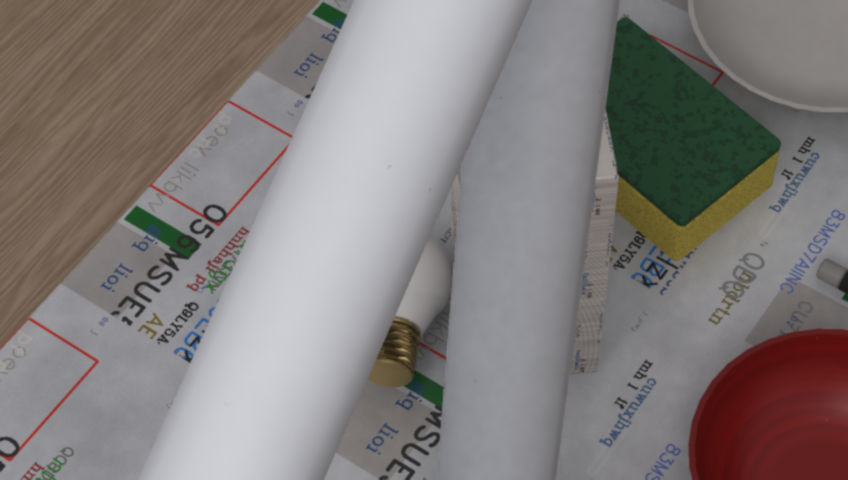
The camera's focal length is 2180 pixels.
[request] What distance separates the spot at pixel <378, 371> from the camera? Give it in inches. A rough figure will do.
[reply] around 42 in
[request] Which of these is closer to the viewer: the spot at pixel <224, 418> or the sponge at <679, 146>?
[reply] the spot at pixel <224, 418>
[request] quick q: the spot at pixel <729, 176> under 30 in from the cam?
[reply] no
